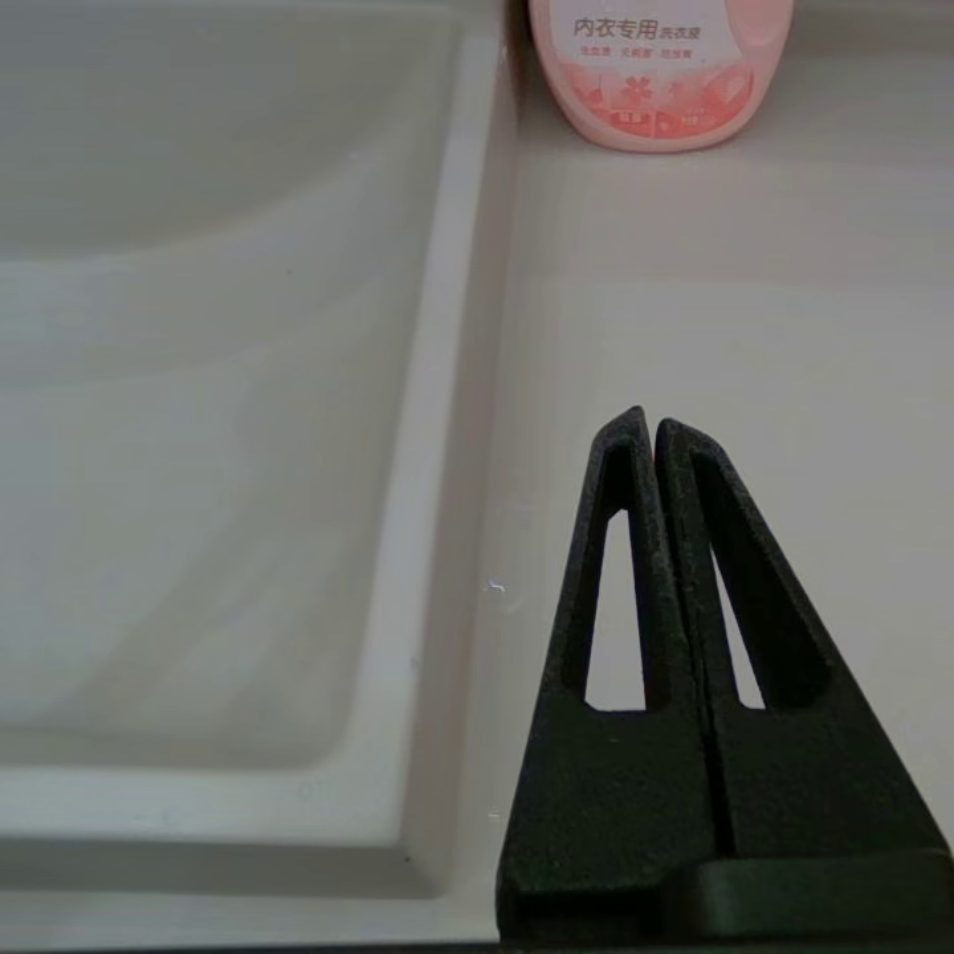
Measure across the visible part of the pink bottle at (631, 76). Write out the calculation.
Actual size ≈ 9.8 cm
Edges: (545, 76), (773, 76)
Size in pixels = 773 - 545 = 228 px
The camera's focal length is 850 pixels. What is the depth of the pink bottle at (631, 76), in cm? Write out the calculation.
Depth = focal length · actual size / size in pixels = 850 · 9.8 / 228 = 36.5 cm
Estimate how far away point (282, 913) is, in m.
0.237
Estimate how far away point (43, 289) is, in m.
0.422
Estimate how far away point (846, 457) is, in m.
0.307
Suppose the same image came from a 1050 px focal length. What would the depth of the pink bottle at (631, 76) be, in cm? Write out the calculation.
Depth = focal length · actual size / size in pixels = 1050 · 9.8 / 228 = 45.1 cm
